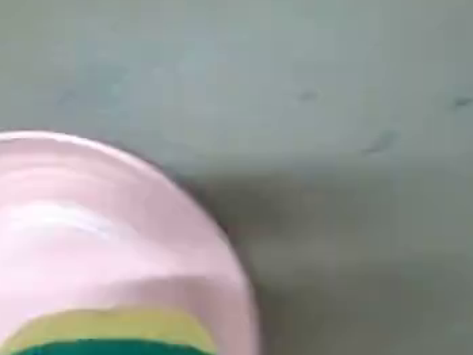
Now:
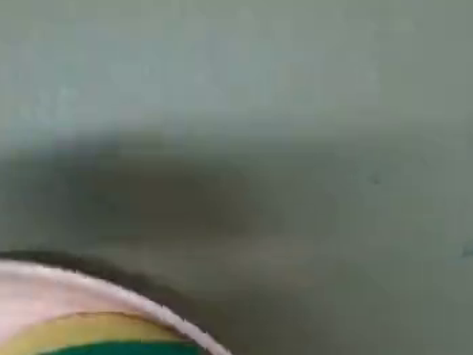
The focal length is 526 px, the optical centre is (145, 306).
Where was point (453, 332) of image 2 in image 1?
[362, 209]
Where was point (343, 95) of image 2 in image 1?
[284, 33]
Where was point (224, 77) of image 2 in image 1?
[203, 20]
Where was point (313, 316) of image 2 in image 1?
[261, 192]
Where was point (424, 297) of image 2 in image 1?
[341, 181]
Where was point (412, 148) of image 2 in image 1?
[332, 72]
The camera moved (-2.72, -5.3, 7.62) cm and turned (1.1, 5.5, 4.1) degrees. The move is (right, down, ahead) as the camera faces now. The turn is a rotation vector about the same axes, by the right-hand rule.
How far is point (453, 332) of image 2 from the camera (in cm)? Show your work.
In image 1: (362, 209)
Lens distortion: small
Without the rotation = (362, 209) rotated by (-1.1, -5.5, -4.1) degrees = (298, 210)
Disparity in x = 298 - 453 = -155 px
Pixels from centre = 298 - 145 = 153 px
Depth = (focal length * move right - pixels from centre * move ahead) / disparity = (526 * (-2.72) - 153 * 7.62) / (-155) = (-1430.72 - 1165.86) / (-155) = -2596.58 / (-155) = 16.8 cm
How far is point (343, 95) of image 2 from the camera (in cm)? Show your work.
In image 1: (284, 33)
Lens distortion: small
Without the rotation = (284, 33) rotated by (-1.1, -5.5, -4.1) degrees = (211, 43)
Disparity in x = 211 - 343 = -132 px
Pixels from centre = 211 - 145 = 66 px
Depth = (focal length * move right - pixels from centre * move ahead) / disparity = (526 * (-2.72) - 66 * 7.62) / (-132) = (-1430.72 - 502.92) / (-132) = -1933.64 / (-132) = 14.6 cm
